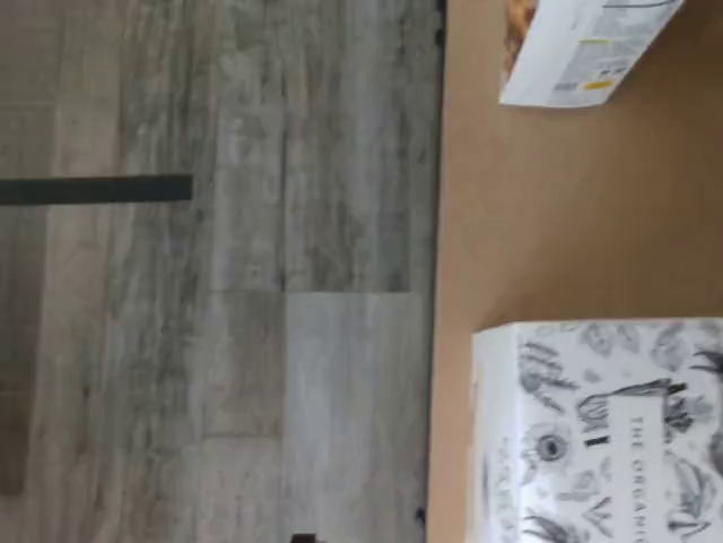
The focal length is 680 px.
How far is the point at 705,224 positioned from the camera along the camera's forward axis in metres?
0.375

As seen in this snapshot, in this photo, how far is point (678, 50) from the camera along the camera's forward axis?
38.4 cm

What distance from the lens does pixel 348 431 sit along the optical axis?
450 mm

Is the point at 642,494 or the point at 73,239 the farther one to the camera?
the point at 73,239

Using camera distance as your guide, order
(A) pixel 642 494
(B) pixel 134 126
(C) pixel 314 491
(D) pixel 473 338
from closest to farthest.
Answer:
(A) pixel 642 494 < (D) pixel 473 338 < (C) pixel 314 491 < (B) pixel 134 126

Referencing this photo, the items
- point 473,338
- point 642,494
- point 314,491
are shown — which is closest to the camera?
point 642,494

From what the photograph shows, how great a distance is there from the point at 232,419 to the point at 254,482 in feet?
0.144

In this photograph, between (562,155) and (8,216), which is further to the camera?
(8,216)

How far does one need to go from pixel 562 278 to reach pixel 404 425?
14.5 centimetres

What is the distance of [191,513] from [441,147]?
284mm

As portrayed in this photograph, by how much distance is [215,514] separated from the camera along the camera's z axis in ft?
1.472

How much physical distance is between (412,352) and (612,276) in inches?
5.47

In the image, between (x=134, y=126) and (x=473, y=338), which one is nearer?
(x=473, y=338)

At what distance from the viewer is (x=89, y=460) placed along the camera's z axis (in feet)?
1.502

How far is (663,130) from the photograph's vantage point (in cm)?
38.1

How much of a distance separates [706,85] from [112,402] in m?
0.415

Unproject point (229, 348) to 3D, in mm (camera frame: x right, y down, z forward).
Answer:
(-95, 44, 459)

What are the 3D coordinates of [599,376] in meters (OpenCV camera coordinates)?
(0.064, 0.026, 0.193)

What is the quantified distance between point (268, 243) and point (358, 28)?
16.2cm

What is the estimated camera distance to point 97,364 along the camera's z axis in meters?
0.465

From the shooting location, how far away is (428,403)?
449mm

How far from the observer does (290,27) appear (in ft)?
1.570

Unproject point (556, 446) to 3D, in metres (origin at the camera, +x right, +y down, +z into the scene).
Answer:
(0.052, 0.045, 0.192)
